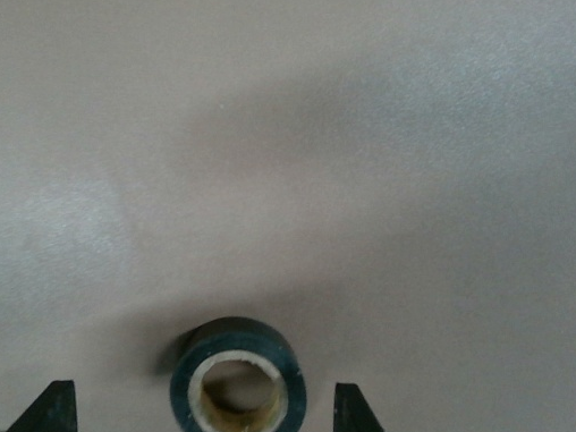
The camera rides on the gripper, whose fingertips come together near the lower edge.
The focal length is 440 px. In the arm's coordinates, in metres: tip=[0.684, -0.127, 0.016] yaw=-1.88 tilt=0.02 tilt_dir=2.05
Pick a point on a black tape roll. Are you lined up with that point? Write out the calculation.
Black tape roll: pixel (238, 389)
Going straight down, the gripper lands at: (205, 411)
Gap right in the image ≈ 0.013 m
Gap up in the image ≈ 0.002 m
Image right, in the arm's axes = (cos(yaw), sin(yaw)) = (cos(-1.88), sin(-1.88)) = (-0.304, -0.953)
Image up, in the arm's axes = (-sin(yaw), cos(yaw)) = (0.953, -0.304)
Move = gap right × image right + gap up × image up = 0.013 × (-0.304, -0.953) + 0.002 × (0.953, -0.304) = (-0.002, -0.013) m
Target = tip + move = (0.684, -0.127) + (-0.002, -0.013) = (0.682, -0.140) m
Length of the move = √((-0.002)² + (-0.013)²) = 0.013 m
Lined up (within 0.02 m)? 0.013 < 0.02, so yes
